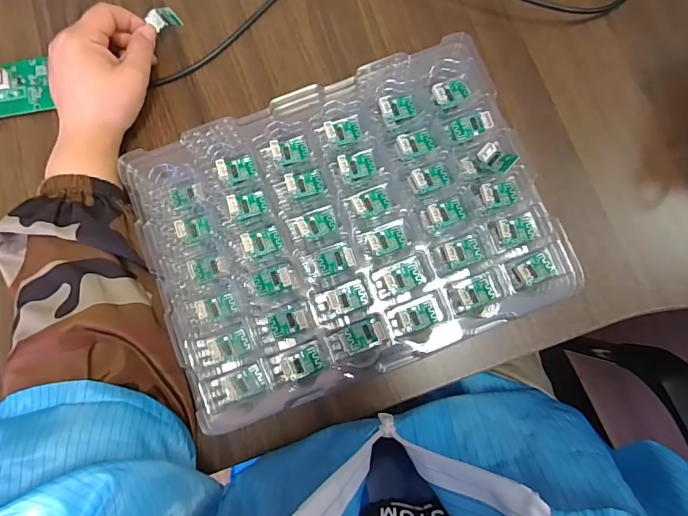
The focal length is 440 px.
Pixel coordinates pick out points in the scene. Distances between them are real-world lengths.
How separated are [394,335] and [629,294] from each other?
19.7 centimetres

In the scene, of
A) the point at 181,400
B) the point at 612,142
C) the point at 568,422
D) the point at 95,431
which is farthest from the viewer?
the point at 612,142

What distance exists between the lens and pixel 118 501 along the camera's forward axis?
0.225m

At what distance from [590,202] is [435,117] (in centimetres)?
14.9

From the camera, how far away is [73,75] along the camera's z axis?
323mm

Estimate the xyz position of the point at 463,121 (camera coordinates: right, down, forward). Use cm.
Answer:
(9.1, -10.4, 33.3)

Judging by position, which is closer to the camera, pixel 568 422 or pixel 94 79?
pixel 568 422

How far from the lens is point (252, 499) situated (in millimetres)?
255

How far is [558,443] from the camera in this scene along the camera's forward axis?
26.1 centimetres

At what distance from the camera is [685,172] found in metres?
0.362

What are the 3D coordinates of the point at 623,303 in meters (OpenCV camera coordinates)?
(0.222, 0.036, 0.346)

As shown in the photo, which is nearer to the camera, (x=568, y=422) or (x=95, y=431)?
(x=95, y=431)

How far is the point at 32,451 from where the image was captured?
0.801ft

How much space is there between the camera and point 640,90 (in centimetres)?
36.7

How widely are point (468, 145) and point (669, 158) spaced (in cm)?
17.8

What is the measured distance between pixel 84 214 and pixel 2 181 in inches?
5.45

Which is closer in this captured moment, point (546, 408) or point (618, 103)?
point (546, 408)

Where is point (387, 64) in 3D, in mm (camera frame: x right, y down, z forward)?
(33, -144, 325)

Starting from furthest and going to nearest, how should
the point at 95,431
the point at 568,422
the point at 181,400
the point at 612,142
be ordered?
the point at 612,142
the point at 181,400
the point at 568,422
the point at 95,431

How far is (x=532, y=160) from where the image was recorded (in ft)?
1.213

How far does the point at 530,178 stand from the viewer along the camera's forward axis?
318 millimetres

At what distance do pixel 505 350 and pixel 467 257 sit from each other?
0.088 metres

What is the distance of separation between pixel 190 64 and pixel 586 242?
37.0cm
